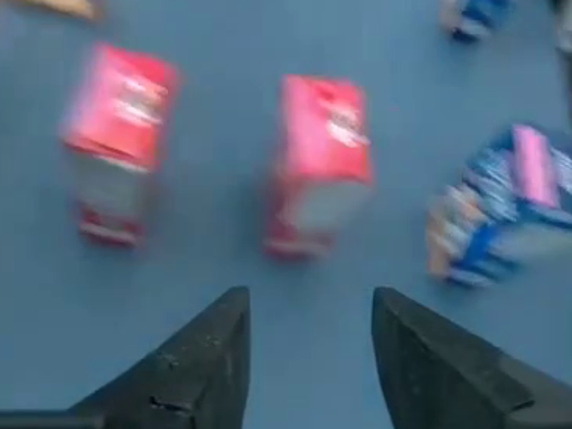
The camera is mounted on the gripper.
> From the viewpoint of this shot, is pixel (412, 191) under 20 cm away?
no
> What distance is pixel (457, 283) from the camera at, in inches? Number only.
16.0
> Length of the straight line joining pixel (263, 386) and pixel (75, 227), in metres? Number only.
0.173
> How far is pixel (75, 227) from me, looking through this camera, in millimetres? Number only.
353
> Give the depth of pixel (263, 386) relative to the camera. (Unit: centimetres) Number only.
34.0
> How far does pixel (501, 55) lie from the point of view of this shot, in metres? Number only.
0.552
